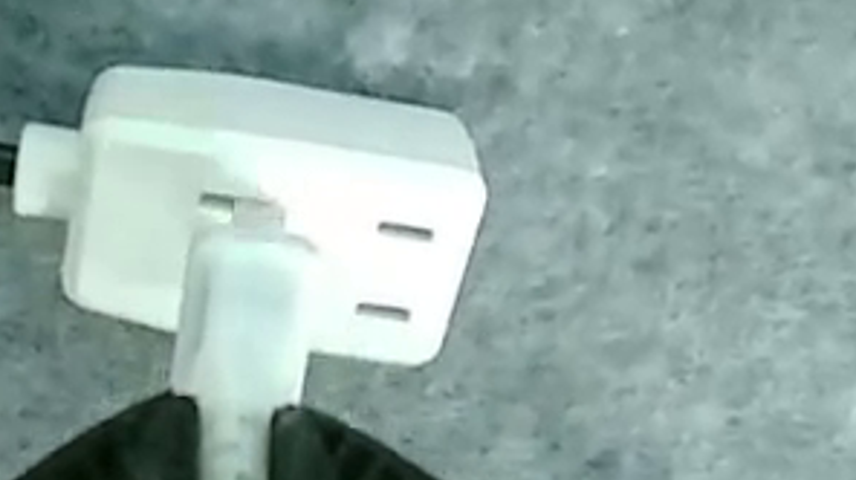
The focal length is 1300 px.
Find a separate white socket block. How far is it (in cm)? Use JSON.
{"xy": [371, 180], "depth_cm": 15.0}
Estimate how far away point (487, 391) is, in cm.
19.3
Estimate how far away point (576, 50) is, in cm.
16.7
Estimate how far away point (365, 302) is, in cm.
15.9
